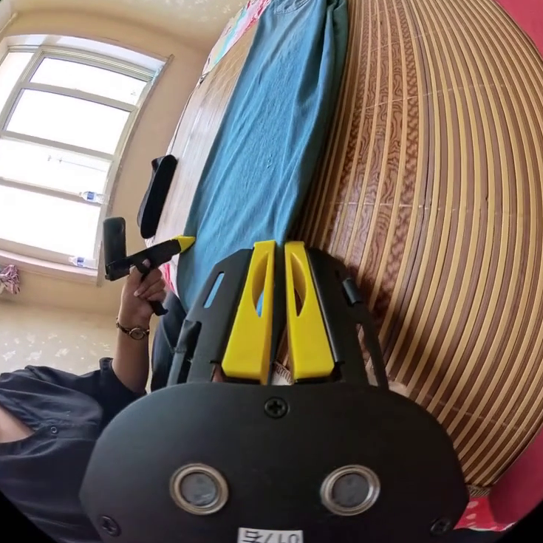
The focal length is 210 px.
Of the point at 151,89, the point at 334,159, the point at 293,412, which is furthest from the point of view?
the point at 151,89

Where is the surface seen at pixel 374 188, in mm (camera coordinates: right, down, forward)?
(67, -52, 117)

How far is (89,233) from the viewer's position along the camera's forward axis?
1220mm

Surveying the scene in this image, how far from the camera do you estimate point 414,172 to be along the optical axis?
9.5 centimetres

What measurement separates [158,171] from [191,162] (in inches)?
11.39

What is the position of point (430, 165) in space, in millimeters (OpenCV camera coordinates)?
(92, -58, 87)

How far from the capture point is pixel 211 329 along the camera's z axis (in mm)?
74

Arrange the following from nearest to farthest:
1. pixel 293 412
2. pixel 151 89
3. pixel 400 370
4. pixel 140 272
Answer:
1. pixel 293 412
2. pixel 400 370
3. pixel 140 272
4. pixel 151 89

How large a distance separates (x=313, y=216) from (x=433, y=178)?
9.0 centimetres

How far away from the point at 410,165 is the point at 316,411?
0.432 ft

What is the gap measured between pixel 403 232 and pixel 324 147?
10.1 centimetres

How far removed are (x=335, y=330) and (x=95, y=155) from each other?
6.235 ft

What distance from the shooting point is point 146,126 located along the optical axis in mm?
1113

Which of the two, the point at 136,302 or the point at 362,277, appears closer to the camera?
the point at 362,277

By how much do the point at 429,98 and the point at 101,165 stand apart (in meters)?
1.893

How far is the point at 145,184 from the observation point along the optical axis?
1.255m

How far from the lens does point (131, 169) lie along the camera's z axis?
1.168 meters

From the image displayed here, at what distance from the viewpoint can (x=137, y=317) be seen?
33.5 cm

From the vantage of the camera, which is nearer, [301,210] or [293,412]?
[293,412]

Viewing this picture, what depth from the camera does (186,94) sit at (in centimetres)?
115.0

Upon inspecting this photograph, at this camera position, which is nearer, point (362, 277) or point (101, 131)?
point (362, 277)

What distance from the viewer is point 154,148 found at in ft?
3.919

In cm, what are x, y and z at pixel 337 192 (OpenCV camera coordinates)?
(4.8, -5.7, 13.9)
